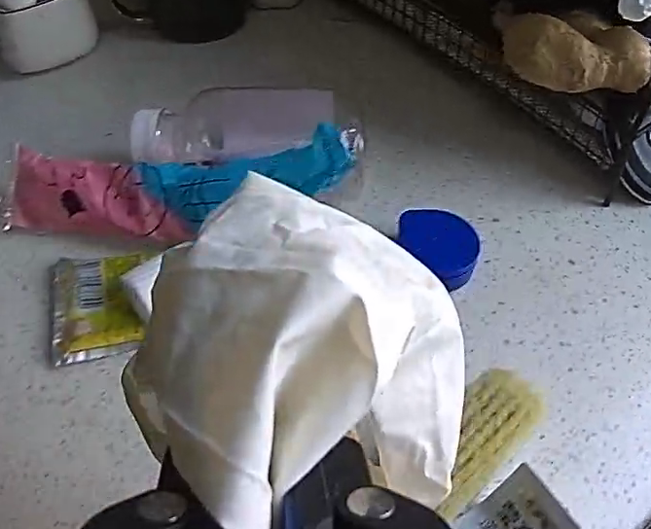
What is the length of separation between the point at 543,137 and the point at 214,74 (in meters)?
0.25

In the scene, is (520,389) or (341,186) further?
(341,186)

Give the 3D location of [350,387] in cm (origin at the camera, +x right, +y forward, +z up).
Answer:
(0.4, 9.0, -1.9)

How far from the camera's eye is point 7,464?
0.23m

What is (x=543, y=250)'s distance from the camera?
32.6 cm

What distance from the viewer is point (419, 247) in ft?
0.98

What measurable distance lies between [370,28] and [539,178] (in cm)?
21.5

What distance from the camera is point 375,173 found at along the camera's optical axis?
14.30 inches

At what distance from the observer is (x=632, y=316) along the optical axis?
297 mm

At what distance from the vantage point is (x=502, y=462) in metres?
0.22

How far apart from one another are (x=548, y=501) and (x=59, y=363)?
0.742 feet

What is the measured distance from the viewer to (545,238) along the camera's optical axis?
0.33 meters

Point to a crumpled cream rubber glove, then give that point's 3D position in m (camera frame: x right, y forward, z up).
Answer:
[305,350], at (-0.003, 0.088, -0.013)

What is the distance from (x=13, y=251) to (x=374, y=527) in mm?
304

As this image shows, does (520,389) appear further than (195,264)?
Yes

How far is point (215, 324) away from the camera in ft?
0.29

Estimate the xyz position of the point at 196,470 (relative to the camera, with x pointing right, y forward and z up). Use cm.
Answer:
(-1.8, 8.1, -3.0)

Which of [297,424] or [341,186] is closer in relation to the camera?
[297,424]
